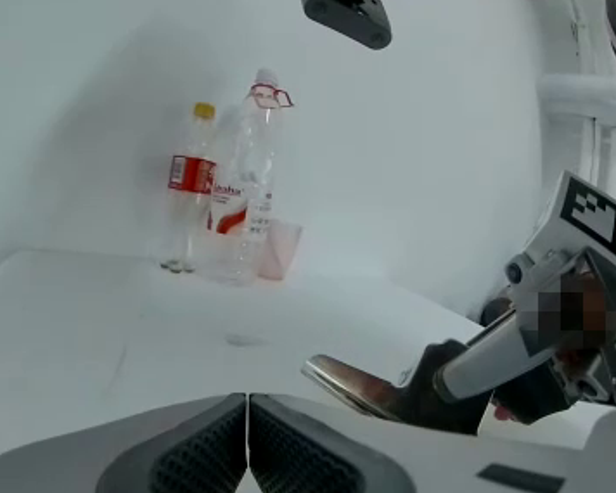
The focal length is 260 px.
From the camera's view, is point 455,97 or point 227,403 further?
point 455,97

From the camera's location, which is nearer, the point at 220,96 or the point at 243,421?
the point at 243,421

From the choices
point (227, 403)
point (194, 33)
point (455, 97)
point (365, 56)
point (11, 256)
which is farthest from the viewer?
point (455, 97)

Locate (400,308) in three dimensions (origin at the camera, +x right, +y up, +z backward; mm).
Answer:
(178, -115, -494)

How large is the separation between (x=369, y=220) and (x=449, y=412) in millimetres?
507

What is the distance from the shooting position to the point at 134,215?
1.083 feet

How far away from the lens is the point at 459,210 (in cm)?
88.6

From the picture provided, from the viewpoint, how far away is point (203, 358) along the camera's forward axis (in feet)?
0.590

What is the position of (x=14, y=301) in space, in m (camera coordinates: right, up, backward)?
(-0.259, -0.046, -0.140)

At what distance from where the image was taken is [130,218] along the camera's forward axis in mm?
328

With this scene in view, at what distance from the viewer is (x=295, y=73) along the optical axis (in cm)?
42.5

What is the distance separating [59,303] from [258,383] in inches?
7.86

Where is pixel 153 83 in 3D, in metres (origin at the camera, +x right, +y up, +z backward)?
(-0.207, 0.240, -0.300)

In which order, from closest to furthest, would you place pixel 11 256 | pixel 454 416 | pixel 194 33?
1. pixel 454 416
2. pixel 11 256
3. pixel 194 33

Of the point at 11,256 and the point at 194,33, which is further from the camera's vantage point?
the point at 194,33

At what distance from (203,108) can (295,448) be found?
0.393 metres

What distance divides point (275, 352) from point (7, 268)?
1.065 ft

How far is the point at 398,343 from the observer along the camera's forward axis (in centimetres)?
32.9

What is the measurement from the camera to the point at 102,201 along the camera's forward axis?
0.298 metres

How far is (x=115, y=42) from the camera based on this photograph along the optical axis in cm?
25.2

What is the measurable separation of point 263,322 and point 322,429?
0.685 ft

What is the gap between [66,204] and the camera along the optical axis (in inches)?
10.50

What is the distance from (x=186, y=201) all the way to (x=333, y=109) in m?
0.337
